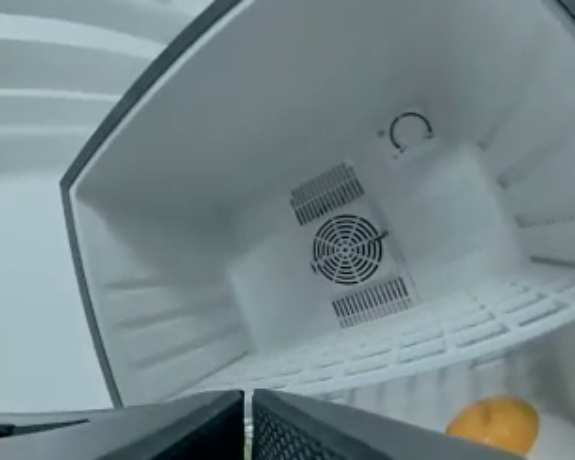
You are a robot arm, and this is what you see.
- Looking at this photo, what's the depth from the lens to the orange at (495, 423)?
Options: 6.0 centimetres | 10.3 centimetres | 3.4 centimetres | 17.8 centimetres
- 17.8 centimetres
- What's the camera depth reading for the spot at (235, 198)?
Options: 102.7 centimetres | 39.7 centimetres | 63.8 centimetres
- 39.7 centimetres
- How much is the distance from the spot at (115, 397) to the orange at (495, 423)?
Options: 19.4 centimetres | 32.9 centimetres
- 32.9 centimetres
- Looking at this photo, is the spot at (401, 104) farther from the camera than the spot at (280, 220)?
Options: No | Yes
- No
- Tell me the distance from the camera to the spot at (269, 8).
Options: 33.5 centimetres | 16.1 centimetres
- 16.1 centimetres
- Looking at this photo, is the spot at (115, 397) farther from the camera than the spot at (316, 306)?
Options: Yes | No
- No
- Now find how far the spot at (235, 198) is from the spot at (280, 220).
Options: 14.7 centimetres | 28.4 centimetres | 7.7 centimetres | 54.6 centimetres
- 7.7 centimetres
